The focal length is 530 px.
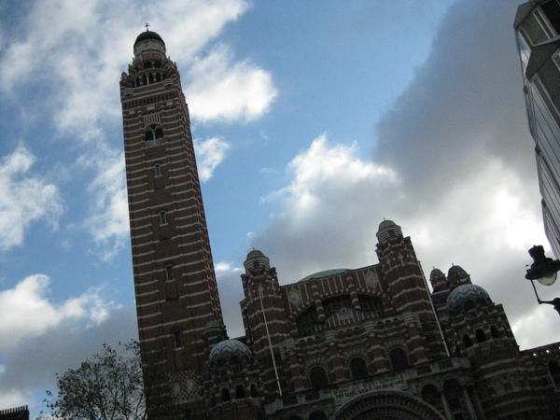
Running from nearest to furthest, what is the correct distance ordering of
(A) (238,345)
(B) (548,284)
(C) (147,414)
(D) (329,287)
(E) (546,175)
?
(B) (548,284)
(E) (546,175)
(C) (147,414)
(A) (238,345)
(D) (329,287)

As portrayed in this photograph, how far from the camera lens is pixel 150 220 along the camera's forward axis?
5631 centimetres

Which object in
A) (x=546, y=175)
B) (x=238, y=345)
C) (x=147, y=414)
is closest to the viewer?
(x=546, y=175)

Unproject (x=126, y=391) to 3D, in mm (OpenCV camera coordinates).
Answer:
(-9906, 11713, 34094)

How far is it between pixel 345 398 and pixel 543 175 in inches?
838

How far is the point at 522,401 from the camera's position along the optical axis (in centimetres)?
3797

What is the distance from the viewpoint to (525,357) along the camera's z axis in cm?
4953

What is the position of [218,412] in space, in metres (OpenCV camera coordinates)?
(-4.63, 15.30, 40.00)

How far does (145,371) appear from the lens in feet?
124

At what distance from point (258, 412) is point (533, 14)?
106 feet

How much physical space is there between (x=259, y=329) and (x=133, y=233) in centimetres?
1784

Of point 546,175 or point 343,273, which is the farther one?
point 343,273

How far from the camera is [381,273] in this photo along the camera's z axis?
5275cm

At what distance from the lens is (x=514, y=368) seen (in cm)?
3916

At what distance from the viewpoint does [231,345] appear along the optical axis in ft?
142

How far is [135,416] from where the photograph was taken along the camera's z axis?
33.3 meters

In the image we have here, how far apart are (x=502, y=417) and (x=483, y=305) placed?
8.56m

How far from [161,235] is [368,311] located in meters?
22.6

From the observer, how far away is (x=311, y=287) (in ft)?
172

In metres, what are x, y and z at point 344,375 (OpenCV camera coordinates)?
(5.31, 13.55, 43.22)

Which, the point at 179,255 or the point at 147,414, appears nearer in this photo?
the point at 147,414

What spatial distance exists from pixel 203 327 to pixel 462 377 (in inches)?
933

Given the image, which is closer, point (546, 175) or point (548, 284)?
point (548, 284)
